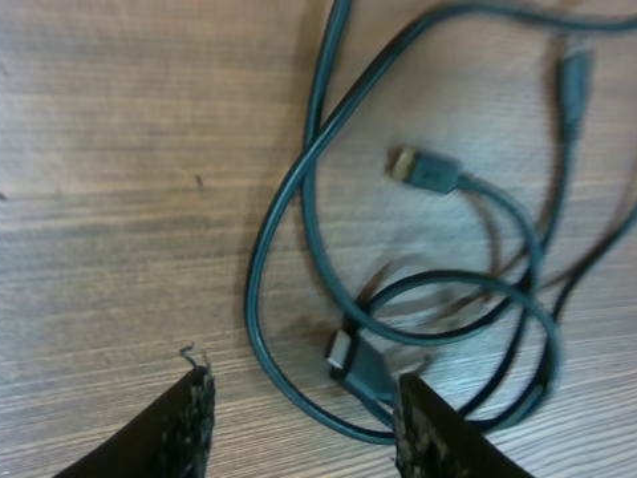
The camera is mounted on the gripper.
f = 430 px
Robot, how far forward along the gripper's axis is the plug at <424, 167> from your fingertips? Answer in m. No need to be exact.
0.10m in the pointing direction.

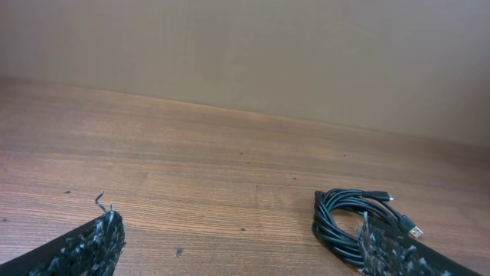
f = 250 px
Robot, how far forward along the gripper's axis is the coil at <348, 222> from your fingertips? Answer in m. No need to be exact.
0.20m in the pointing direction.

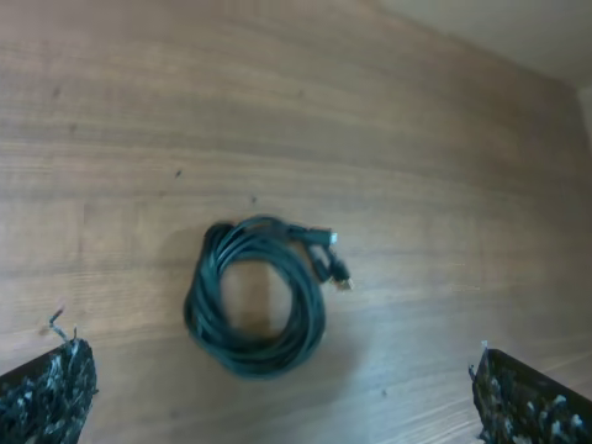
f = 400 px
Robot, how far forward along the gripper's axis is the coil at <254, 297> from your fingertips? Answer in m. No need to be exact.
0.21m in the pointing direction.

